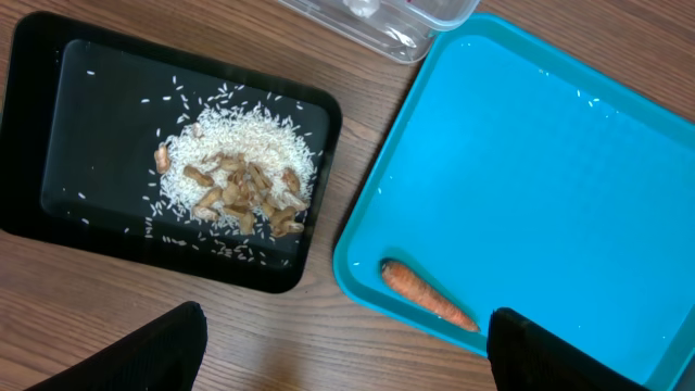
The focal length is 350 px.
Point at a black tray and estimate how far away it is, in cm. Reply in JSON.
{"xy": [78, 130], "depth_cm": 32.5}
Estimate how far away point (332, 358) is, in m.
0.377
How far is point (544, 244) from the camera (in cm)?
37.2
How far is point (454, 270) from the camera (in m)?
0.370
